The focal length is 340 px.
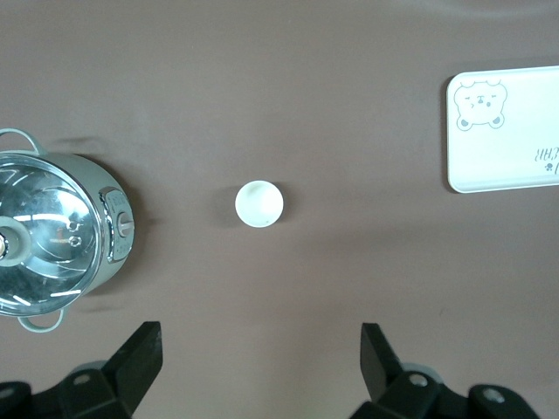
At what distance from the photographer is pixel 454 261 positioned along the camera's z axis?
668mm

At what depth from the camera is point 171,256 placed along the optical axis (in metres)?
0.635

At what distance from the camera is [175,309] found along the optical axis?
0.649 meters

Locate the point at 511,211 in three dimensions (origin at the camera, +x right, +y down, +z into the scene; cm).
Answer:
(45.2, -0.3, 66.2)

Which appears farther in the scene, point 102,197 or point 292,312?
point 292,312

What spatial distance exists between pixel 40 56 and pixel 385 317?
0.791 metres

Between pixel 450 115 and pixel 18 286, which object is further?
pixel 450 115

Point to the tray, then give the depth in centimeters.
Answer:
(507, 131), 63.7 centimeters

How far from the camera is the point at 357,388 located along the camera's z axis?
692 millimetres

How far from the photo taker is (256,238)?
0.640 metres

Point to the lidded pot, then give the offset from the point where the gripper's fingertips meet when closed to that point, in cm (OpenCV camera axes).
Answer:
[52, 230], offset (-35.7, -3.4, 37.2)

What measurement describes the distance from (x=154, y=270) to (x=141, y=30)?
427 millimetres

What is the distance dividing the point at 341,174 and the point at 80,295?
47.8 cm

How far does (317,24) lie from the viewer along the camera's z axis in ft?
1.960

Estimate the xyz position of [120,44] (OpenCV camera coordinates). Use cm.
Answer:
(-28.0, -29.4, 58.3)

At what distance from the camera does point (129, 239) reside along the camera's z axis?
0.569 metres

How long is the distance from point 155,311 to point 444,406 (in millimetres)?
636

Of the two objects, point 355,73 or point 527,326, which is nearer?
point 355,73

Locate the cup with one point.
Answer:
(259,203)

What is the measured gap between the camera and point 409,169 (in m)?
0.640
